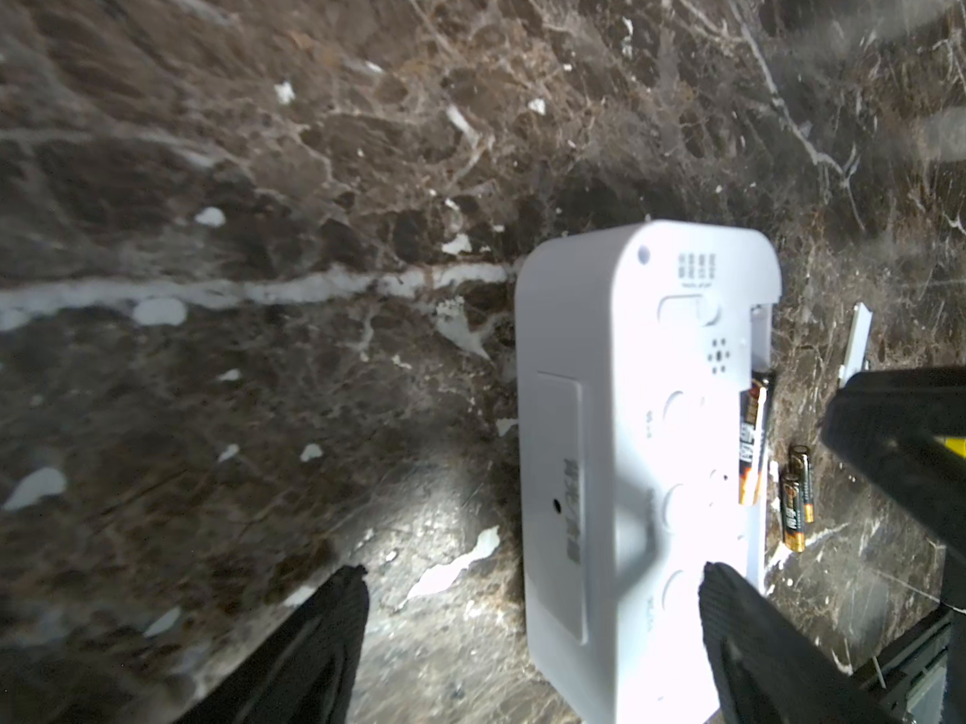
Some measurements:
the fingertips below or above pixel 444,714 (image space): Above.
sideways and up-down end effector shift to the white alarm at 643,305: Right: 27 millimetres and up: 55 millimetres.
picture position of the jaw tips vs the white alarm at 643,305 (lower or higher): Lower.
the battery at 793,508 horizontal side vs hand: Right.
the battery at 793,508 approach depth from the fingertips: 107 millimetres.
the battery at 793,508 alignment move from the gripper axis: Right: 153 millimetres and down: 92 millimetres.
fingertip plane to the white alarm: 25 millimetres.
